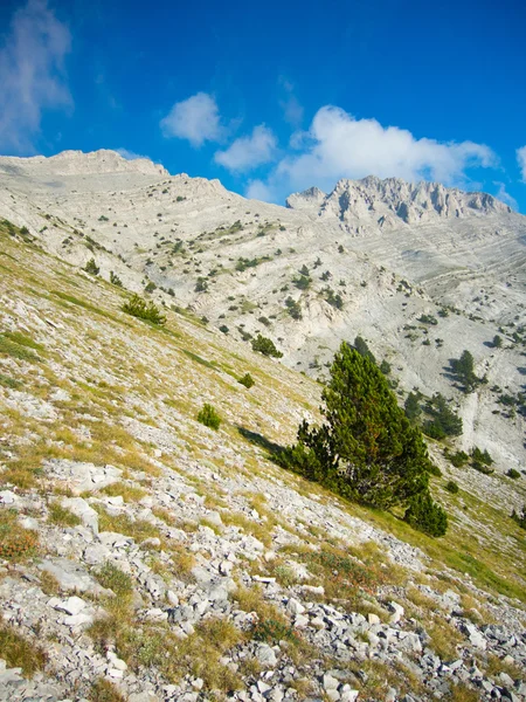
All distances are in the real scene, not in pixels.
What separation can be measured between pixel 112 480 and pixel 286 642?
5.26 m

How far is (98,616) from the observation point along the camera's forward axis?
16.8 feet

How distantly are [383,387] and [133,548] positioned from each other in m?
13.7

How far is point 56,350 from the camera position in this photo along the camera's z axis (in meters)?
17.5

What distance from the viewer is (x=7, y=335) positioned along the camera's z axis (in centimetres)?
1605

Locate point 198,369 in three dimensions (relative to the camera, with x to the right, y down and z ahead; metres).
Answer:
(-5.12, 1.43, 28.72)

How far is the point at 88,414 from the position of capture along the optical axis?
487 inches

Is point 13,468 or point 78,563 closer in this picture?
point 78,563

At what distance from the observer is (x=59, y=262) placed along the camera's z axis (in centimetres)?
4941

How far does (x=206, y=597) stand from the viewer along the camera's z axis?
6.38 meters

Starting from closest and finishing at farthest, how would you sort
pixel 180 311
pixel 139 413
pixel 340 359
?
pixel 139 413 < pixel 340 359 < pixel 180 311

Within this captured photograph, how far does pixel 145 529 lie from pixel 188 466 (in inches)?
178

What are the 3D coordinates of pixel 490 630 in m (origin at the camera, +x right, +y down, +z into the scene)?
(5.24, 6.43, 8.40)

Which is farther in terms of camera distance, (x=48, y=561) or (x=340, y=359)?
(x=340, y=359)

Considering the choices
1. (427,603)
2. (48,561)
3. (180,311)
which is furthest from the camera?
(180,311)

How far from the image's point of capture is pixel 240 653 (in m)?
5.39

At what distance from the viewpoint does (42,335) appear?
1833cm

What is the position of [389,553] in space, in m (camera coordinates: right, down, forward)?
(4.15, 6.64, 11.92)

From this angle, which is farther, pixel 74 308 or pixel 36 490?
pixel 74 308

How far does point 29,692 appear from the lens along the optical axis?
373 cm

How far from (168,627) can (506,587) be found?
15399 mm

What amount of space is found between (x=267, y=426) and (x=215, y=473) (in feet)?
39.0

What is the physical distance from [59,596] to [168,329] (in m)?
37.0
